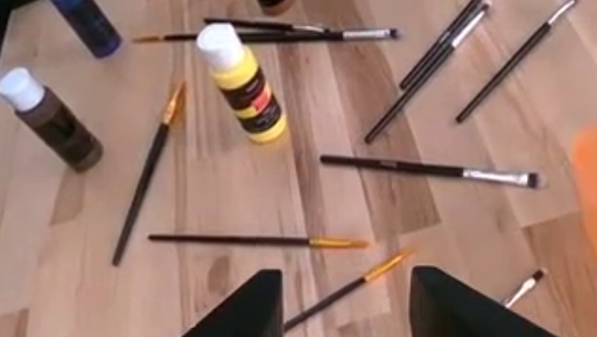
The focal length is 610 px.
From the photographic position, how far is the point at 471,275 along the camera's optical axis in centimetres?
36.1

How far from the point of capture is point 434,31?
1.605ft

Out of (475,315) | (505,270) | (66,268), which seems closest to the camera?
(475,315)

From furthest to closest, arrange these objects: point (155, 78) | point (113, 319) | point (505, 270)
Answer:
1. point (155, 78)
2. point (113, 319)
3. point (505, 270)

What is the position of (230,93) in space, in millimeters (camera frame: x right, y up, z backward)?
(-48, 53, -437)

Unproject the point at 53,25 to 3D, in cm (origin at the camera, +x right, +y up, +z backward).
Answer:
(-27.2, 15.9, -68.5)

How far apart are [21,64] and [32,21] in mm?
75

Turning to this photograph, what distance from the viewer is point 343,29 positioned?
1.722 feet

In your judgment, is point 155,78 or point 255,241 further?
point 155,78

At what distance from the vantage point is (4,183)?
0.550 metres

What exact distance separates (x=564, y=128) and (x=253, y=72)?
21.1 centimetres

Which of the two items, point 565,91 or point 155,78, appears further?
point 155,78

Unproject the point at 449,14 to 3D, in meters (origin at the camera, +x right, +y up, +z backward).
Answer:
(0.121, 0.124, -0.495)

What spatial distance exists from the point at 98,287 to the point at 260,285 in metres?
0.382

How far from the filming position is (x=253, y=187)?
453mm

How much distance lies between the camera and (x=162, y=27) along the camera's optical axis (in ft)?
2.012

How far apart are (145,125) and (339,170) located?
0.193 m

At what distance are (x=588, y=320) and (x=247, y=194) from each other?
0.782 feet

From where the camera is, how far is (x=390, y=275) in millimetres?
377

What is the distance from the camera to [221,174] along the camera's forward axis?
0.471m

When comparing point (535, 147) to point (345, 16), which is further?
point (345, 16)

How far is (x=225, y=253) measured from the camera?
427 mm

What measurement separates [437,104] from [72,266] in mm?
299
